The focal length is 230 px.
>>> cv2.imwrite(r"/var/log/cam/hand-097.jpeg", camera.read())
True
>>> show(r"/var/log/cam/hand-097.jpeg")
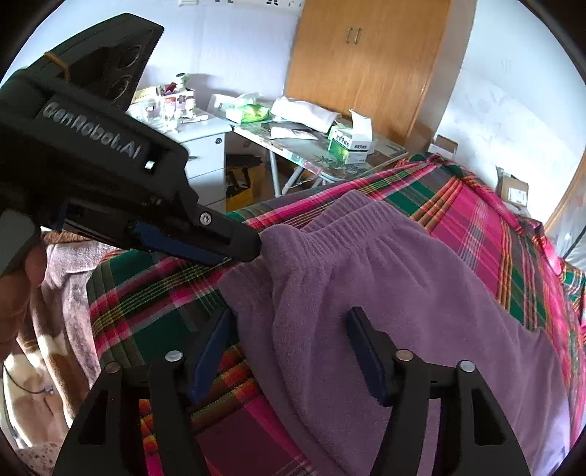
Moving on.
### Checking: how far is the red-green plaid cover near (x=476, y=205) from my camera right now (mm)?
Roughly 315 mm

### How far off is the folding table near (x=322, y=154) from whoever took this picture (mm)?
Roughly 589 mm

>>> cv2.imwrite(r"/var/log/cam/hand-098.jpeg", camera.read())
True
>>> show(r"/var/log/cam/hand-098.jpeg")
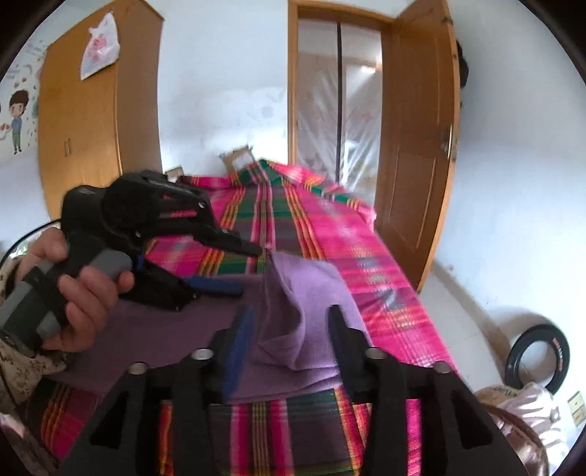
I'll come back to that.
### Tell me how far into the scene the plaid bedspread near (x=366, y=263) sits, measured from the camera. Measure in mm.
Roughly 296 mm

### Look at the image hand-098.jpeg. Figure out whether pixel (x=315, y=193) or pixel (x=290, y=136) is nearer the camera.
Pixel (x=315, y=193)

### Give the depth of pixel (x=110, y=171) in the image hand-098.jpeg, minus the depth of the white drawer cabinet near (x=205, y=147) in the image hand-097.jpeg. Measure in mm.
228 mm

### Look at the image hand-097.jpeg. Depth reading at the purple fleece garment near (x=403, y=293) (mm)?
Roughly 129 mm

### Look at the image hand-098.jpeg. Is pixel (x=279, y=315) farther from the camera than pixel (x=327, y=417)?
Yes

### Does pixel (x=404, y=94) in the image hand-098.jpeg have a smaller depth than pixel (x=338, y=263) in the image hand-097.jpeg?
No

